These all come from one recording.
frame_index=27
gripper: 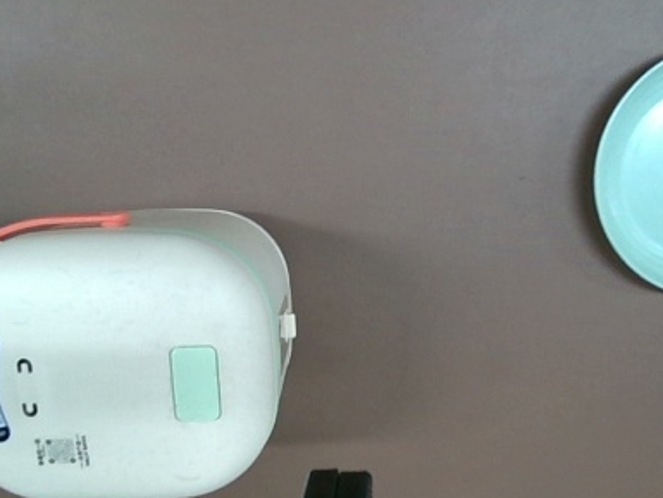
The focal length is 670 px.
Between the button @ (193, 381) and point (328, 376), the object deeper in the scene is point (328, 376).
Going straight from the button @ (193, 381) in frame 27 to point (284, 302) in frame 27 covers 11.4 cm.
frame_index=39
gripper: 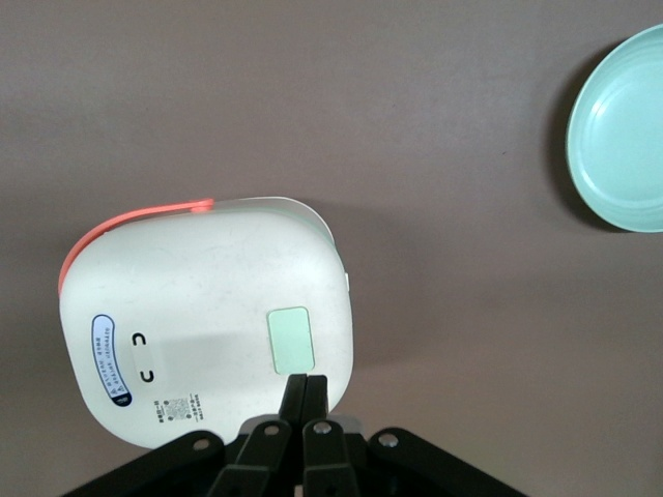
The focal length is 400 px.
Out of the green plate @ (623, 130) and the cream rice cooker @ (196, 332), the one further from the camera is the green plate.
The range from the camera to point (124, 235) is 24.1 cm.
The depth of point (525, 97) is 39.7 cm.
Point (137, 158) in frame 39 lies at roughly 39.4 cm from the camera.
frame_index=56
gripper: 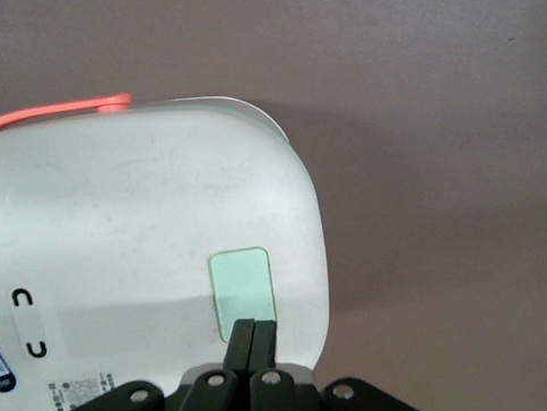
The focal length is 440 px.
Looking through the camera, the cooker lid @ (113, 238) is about 17.9 cm away.
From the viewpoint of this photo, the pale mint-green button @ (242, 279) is 18.7 cm away.
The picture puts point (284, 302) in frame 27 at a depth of 47.0 cm.
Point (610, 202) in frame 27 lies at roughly 50.2 cm from the camera.
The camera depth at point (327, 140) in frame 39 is 39.8 cm.
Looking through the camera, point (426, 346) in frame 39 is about 45.0 cm away.
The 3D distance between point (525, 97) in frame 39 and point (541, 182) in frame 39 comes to 8.7 cm.
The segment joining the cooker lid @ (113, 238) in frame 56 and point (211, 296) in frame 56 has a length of 4.7 cm.
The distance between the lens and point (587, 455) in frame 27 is 55.7 cm.
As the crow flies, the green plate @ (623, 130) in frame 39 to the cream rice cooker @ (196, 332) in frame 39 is 44.1 cm.
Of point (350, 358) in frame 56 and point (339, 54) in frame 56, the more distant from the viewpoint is point (350, 358) in frame 56.
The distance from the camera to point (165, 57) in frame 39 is 37.6 cm.
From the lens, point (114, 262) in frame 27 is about 36.4 cm away.
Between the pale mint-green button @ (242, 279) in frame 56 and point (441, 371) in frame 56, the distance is 32.0 cm.
